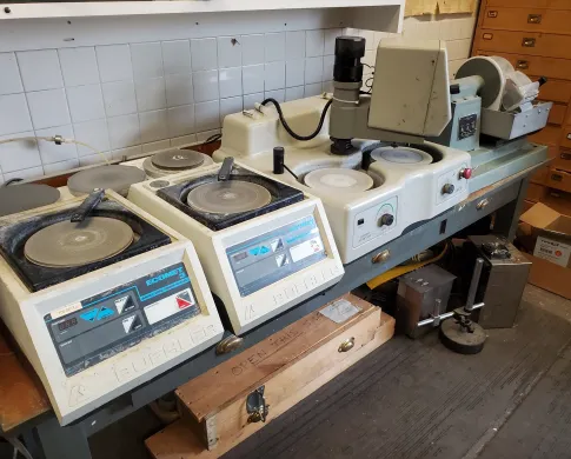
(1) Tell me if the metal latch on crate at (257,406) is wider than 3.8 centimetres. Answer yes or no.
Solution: Yes.
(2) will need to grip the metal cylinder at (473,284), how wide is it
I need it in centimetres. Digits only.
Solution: 2.3
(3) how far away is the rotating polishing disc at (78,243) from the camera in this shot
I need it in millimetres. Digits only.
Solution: 1463
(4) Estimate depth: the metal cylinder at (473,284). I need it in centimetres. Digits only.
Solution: 236.2
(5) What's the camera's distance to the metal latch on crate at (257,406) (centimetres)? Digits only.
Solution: 197.2
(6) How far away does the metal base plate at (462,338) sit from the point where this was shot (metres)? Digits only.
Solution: 2.373
